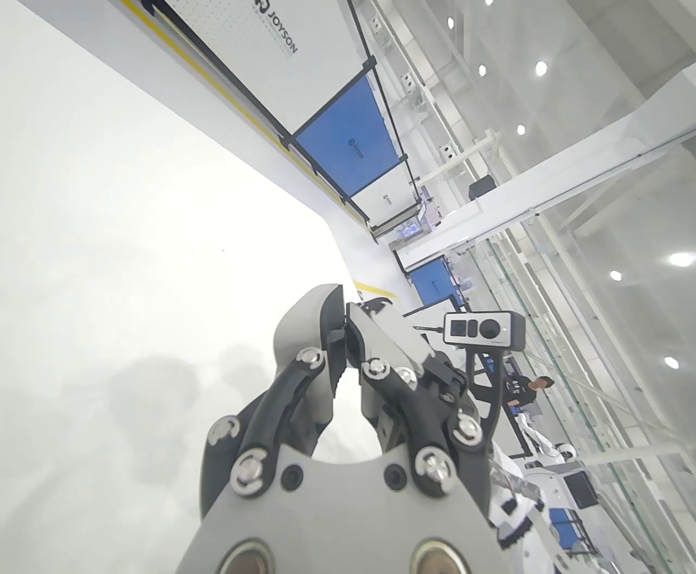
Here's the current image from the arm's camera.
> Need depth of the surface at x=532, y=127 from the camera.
3.21m
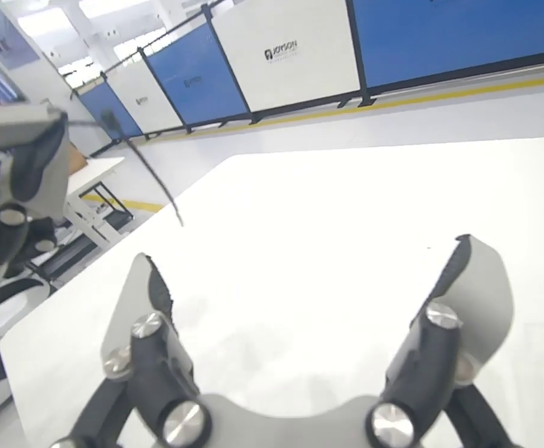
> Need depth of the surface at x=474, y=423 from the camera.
0.06m
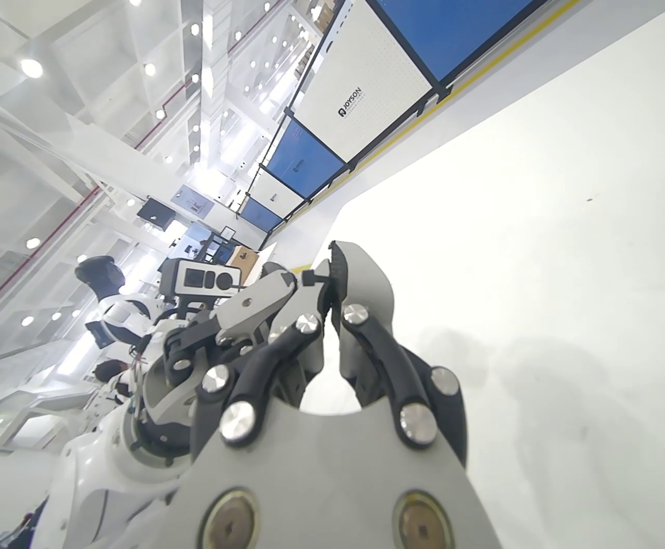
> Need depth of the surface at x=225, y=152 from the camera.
5.16m
